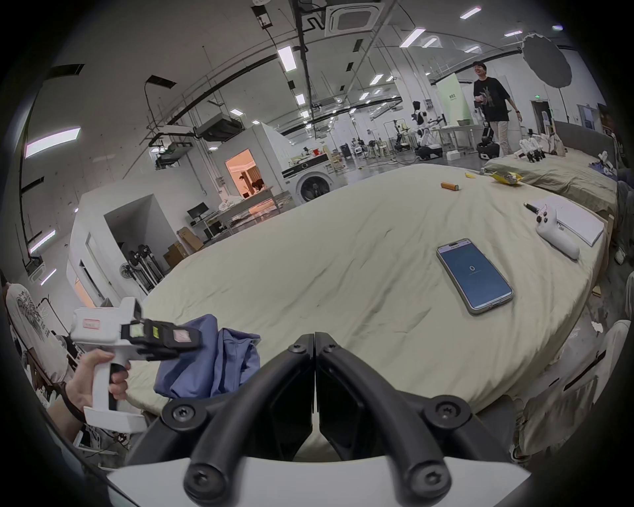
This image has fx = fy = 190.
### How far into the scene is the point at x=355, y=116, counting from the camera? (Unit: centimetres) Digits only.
661.6

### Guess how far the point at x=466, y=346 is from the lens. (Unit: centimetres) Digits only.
15.0

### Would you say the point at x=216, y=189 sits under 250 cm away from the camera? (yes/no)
no

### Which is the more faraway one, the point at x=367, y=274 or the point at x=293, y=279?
point at x=293, y=279

